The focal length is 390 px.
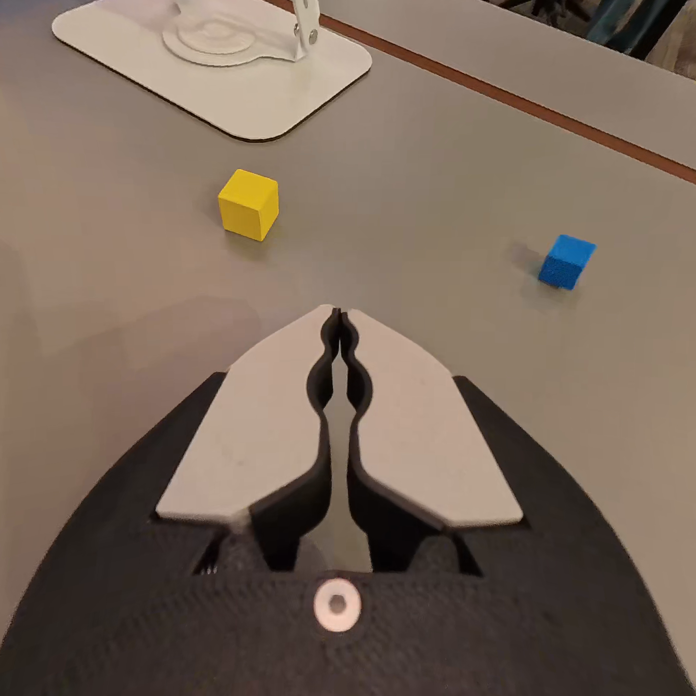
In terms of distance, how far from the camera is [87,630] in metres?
0.051

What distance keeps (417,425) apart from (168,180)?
0.236m

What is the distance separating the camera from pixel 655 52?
86.40 inches

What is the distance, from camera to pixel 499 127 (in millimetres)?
309

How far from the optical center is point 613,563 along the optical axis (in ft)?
0.201

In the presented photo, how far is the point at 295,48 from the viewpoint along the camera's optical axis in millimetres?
312

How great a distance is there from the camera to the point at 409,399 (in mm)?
90

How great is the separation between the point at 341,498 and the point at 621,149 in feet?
1.154

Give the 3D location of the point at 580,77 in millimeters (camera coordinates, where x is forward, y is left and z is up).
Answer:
(362, -219, 256)

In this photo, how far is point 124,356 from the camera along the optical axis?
0.183 metres

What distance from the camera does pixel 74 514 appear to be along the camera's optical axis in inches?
2.53

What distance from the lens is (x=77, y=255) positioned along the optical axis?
20.5 cm

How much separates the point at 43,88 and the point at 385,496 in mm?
363

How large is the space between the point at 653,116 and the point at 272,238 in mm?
365

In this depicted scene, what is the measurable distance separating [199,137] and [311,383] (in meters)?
0.245

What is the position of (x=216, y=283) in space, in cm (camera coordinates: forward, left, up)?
(20.9, 7.3, 3.6)

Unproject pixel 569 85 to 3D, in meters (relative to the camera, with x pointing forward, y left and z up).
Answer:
(0.352, -0.203, 0.242)

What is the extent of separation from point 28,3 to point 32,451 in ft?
1.287
